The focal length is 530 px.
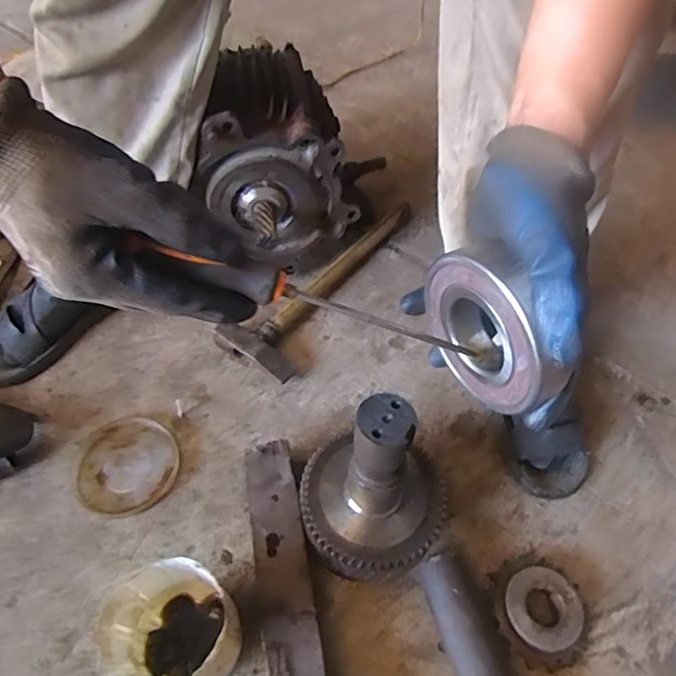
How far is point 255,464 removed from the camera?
0.564 m

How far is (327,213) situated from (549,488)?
1.437ft

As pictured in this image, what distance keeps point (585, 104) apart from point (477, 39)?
0.631ft

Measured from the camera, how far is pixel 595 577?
1.782 feet

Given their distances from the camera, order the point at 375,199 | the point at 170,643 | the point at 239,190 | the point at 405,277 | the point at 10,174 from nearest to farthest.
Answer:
1. the point at 10,174
2. the point at 170,643
3. the point at 239,190
4. the point at 405,277
5. the point at 375,199

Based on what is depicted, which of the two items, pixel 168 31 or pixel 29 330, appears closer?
pixel 168 31

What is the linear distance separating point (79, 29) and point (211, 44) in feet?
0.384

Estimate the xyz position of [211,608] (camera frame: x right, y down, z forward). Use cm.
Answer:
(-12.3, 26.4, 51.4)

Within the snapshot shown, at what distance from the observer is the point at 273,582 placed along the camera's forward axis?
1.631 ft

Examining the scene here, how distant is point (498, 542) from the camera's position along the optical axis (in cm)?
57.2

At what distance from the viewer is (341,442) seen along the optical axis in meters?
0.516

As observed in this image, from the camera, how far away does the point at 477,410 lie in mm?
667

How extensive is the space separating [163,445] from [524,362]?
0.473m

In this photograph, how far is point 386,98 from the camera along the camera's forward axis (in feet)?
3.591

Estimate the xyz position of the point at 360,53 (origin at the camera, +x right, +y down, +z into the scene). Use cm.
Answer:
(5.2, -66.1, 122.3)

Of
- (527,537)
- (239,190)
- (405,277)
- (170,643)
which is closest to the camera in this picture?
(170,643)

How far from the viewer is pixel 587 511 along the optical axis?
59.0cm

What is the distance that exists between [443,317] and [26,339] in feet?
1.892

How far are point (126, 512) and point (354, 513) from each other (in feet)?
0.886

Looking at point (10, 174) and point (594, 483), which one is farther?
point (594, 483)

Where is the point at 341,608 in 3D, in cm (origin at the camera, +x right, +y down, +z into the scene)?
(0.3, 27.3, 53.3)

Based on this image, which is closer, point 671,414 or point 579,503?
point 579,503

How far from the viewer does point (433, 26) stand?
1.210 meters
